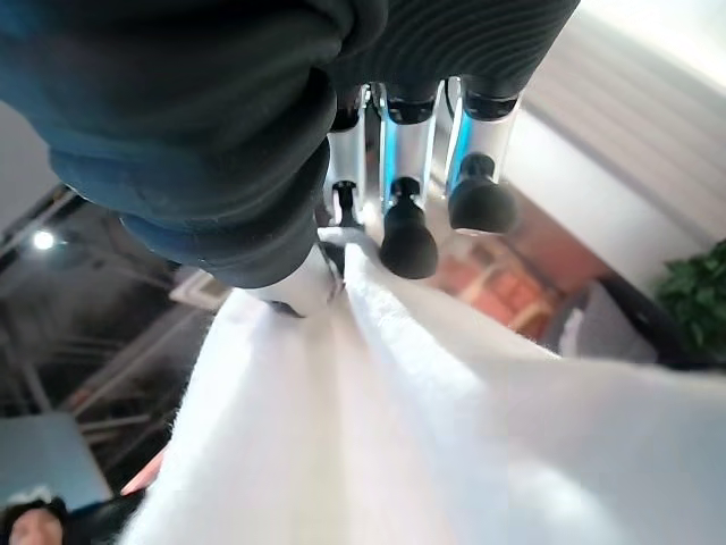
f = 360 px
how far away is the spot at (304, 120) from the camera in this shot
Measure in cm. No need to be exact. Around 6 cm
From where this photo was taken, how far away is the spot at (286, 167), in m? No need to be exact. Around 0.06 m
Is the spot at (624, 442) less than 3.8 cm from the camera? No
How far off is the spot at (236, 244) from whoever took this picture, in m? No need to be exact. Around 0.07 m
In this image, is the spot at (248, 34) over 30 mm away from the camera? Yes
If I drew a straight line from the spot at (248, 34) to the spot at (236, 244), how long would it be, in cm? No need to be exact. Around 4 cm
